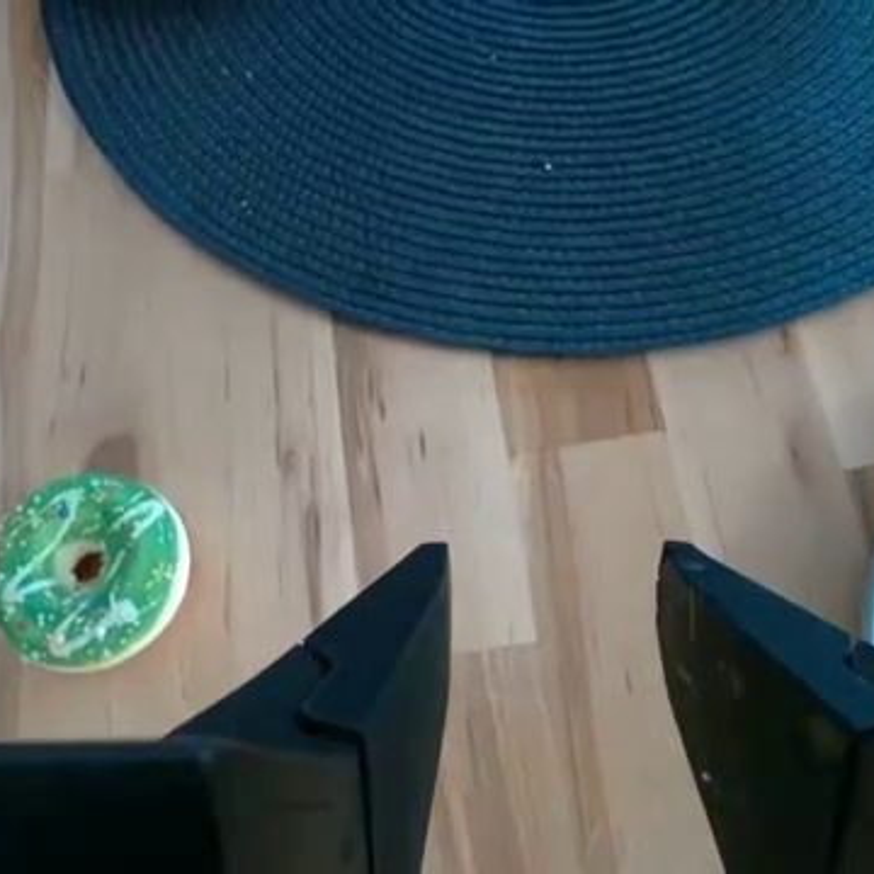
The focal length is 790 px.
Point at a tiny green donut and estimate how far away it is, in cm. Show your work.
Location: (88, 557)
Opposite edges: (87, 474), (87, 671)
Size in the image = 671 − 474 = 197 px
Actual size ≈ 4.9 cm
Depth = focal length × actual size / size in the image = 790 × 4.9 / 197 = 19.6 cm
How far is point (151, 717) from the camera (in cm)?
20.0
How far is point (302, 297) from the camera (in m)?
0.24
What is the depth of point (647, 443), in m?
0.22
